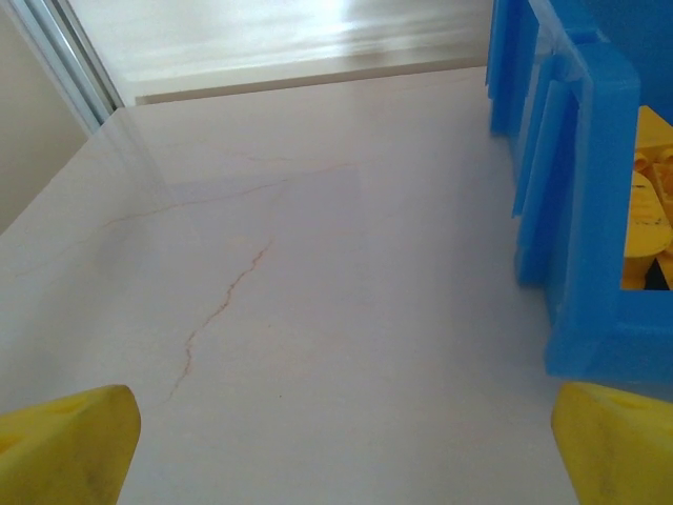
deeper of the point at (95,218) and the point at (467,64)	point at (467,64)
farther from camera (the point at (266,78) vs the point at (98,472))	point at (266,78)
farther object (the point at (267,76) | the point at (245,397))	point at (267,76)
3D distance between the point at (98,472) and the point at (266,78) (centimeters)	43.1
